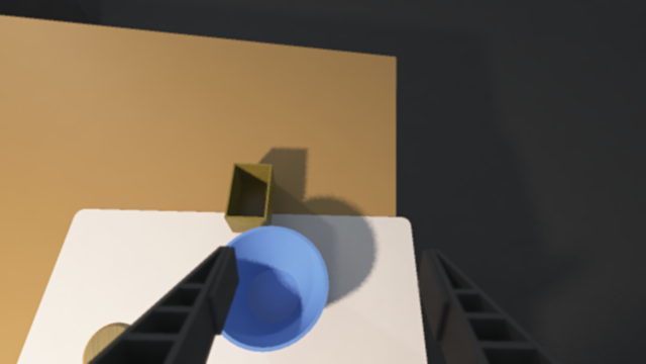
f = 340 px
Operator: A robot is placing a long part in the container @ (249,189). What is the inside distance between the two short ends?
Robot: 8.5cm
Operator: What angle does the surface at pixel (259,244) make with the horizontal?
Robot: 68°
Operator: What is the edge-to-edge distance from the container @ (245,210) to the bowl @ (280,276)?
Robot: 2.3cm
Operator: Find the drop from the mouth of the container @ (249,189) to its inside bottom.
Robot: 5.9cm
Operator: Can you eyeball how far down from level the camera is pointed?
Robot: 62°
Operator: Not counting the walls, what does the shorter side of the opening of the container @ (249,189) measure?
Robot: 5.4cm
